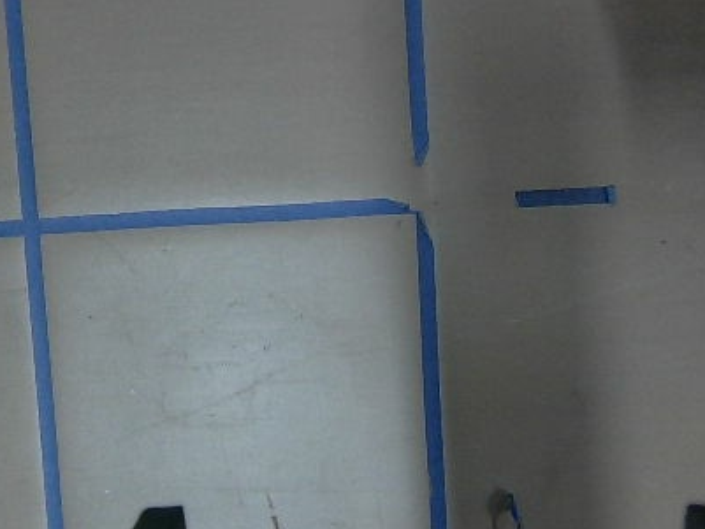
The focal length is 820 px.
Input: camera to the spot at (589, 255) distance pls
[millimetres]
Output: 490
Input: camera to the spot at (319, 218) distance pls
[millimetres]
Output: 495
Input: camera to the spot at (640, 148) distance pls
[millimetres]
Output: 482
